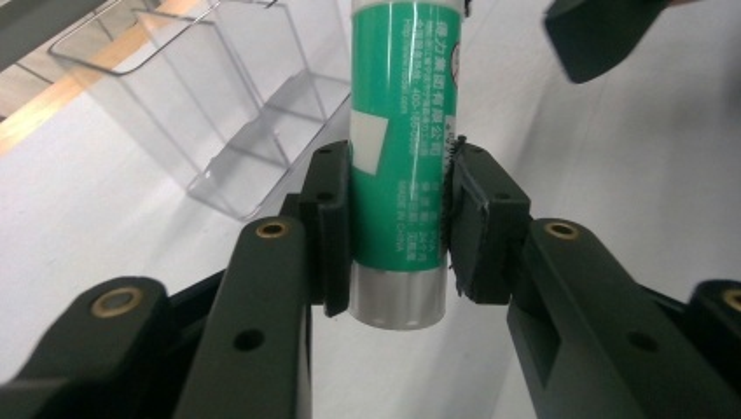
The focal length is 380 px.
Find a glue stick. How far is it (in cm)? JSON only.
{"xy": [404, 30], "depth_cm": 8.8}
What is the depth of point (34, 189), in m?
0.271
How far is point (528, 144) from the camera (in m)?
0.212
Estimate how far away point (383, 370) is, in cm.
15.9
